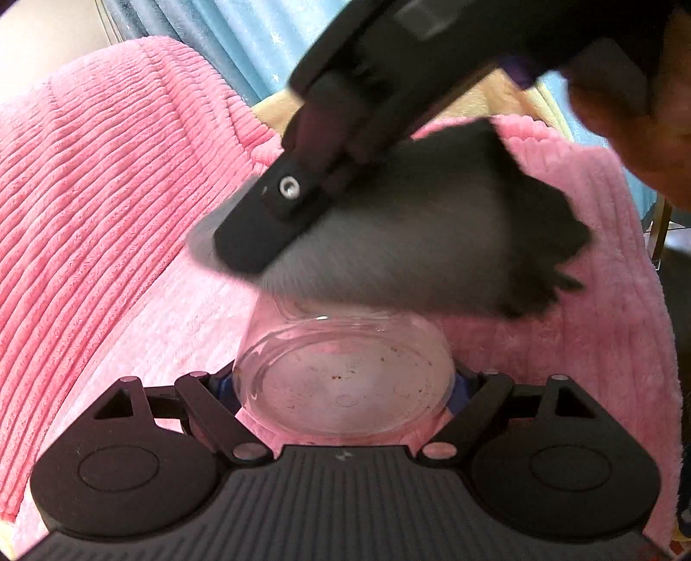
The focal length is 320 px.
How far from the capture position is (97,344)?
1.101ft

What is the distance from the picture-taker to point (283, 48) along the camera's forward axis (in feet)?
1.73

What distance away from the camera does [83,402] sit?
0.898ft

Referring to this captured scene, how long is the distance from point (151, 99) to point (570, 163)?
605mm

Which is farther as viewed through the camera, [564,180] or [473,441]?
[564,180]

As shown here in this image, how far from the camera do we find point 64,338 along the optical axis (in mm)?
291

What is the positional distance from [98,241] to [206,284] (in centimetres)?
17.8

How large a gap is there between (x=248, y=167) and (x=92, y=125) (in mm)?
296

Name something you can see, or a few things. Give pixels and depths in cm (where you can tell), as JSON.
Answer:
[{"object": "pink ribbed blanket", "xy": [108, 194], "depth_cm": 35.6}, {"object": "clear plastic container", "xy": [346, 380]}, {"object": "grey cloth", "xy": [415, 242]}]

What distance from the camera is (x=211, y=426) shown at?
2.92 inches

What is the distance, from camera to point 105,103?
0.34 meters

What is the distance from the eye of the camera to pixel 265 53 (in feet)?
1.75

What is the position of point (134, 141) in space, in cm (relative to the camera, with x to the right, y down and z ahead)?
(-33.1, -24.3, 39.3)

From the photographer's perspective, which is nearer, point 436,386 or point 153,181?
point 436,386

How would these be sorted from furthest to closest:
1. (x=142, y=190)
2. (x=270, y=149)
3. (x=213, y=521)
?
1. (x=270, y=149)
2. (x=142, y=190)
3. (x=213, y=521)

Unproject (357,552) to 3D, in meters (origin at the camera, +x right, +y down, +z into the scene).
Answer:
(0.001, 0.039, 0.041)

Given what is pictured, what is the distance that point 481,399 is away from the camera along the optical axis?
0.284 feet

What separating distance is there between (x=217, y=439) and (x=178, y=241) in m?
0.48
